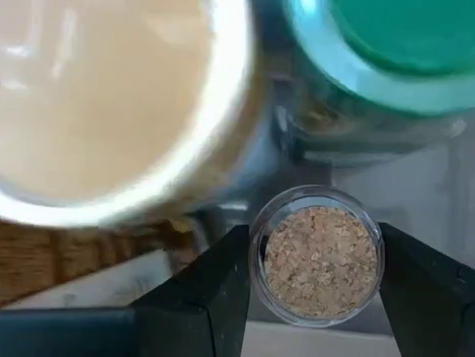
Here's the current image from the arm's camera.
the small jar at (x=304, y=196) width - 4 cm
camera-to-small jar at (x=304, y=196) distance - 9 cm
